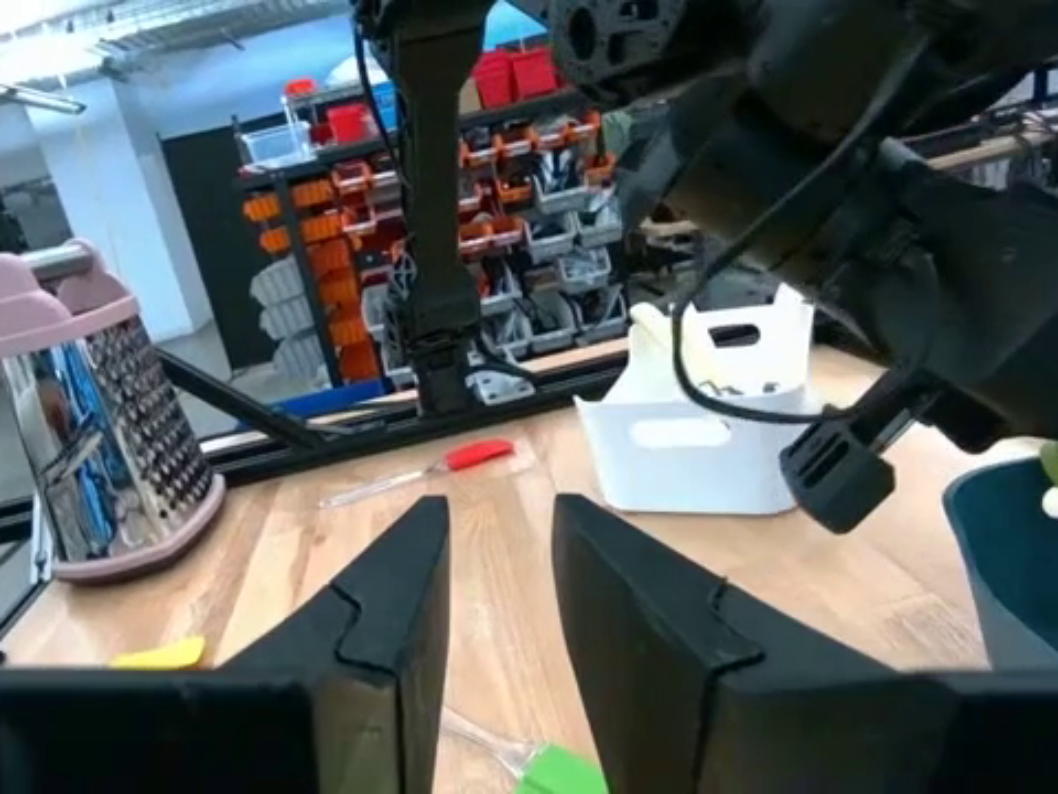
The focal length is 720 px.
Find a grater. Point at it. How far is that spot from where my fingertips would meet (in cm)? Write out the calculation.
Where the fingertips would meet: at (497, 522), depth ~ 10.9 cm
Grater: at (128, 484), depth ~ 54.8 cm
Ahead = object depth - fingertip depth = 54.8 - 10.9 = 43.9 cm
Right of the fingertips ~ -24.1 cm
Down from the fingertips ~ 4.5 cm
Total distance = sqrt(ahead**2 + right**2 + down**2) = sqrt(43.9**2 + (-24.1)**2 + 4.5**2) = 50.3 cm
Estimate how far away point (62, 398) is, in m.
0.52
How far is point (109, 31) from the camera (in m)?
4.54
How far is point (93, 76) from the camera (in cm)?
468.3
